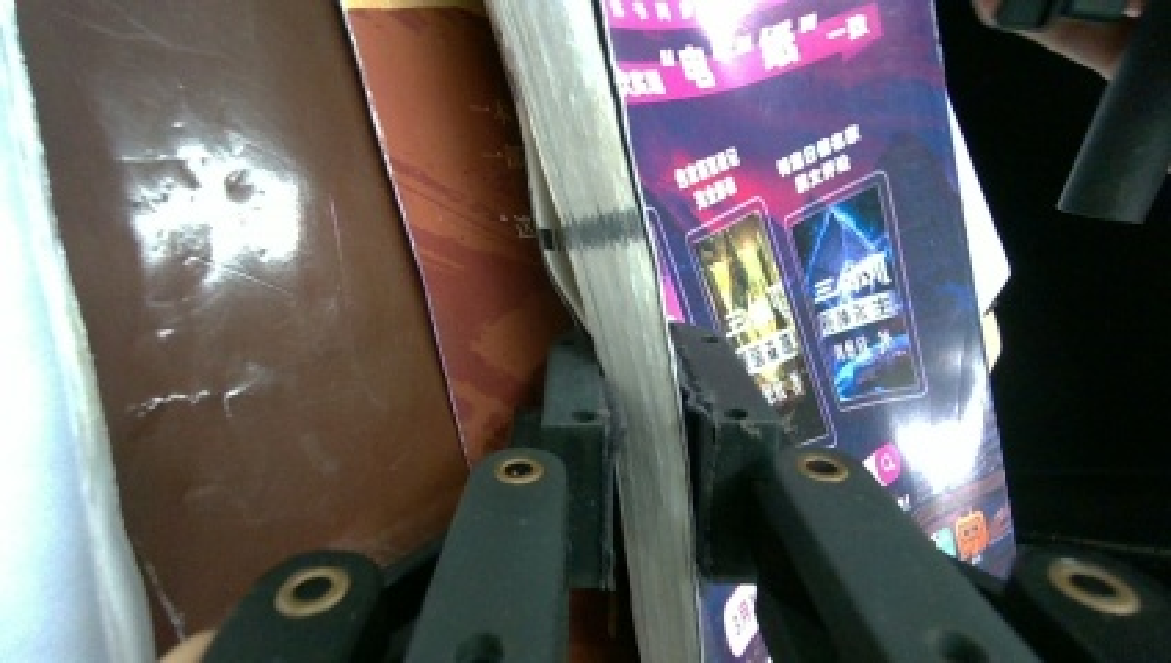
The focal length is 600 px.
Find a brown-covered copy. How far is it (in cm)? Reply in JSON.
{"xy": [285, 440], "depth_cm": 8.2}
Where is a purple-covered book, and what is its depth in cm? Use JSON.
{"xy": [785, 95], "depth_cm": 15.3}
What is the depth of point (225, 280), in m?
0.08
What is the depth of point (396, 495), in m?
0.09
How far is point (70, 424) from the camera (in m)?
0.07
